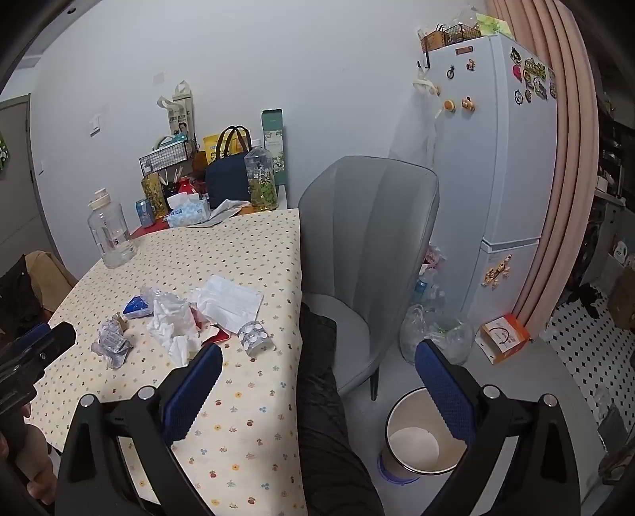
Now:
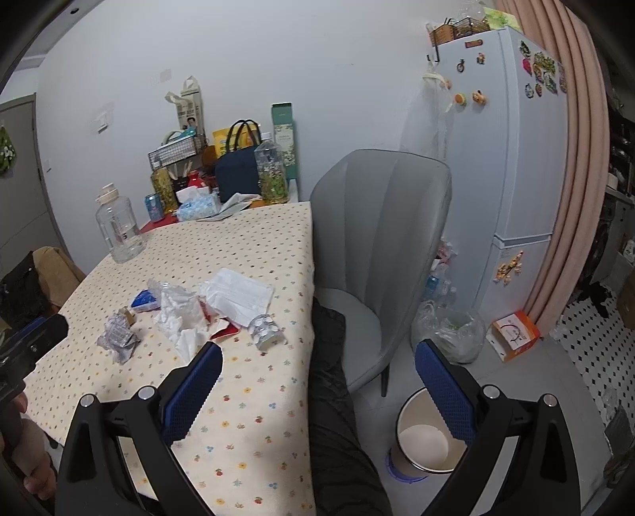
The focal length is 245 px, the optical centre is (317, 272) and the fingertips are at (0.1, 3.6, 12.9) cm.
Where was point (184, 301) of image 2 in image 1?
[176, 308]
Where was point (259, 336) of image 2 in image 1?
[249, 342]
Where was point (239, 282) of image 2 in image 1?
[229, 289]
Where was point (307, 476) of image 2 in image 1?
[298, 478]
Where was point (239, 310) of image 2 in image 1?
[229, 317]
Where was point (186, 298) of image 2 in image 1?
[178, 305]
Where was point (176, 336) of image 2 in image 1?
[169, 343]
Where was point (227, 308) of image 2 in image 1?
[217, 315]
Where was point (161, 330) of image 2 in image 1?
[154, 336]
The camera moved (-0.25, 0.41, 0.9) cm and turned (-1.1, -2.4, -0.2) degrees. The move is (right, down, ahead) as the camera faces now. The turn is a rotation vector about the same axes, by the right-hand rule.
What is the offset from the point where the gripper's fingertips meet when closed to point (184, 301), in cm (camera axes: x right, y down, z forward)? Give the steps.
Match in image 1: (176, 308)
Lens distortion: too large to triangulate
Depth by eye ≈ 28.6 cm
Right of the camera ≈ -17.6 cm
Down from the camera ≈ 3.9 cm
Offset = (right, down, depth) - fingertips = (-17.6, 3.9, 28.6) - (0.1, 3.6, 12.9) = (-17.7, 0.3, 15.7) cm
Between the fingers? no
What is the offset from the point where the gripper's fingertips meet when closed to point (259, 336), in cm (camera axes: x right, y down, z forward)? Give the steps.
Match in image 1: (249, 342)
Lens distortion: small
Without the rotation = (249, 342) rotated by (1.1, 2.4, 0.2) degrees = (260, 336)
Shift in x = 260 - 259 = 1 px, too small to triangulate
Depth by eye ≈ 27.9 cm
Right of the camera ≈ -6.9 cm
Down from the camera ≈ 7.7 cm
Offset = (right, down, depth) - fingertips = (-6.9, 7.7, 27.9) - (0.1, 3.6, 12.9) = (-7.0, 4.1, 15.0) cm
Between the fingers? no
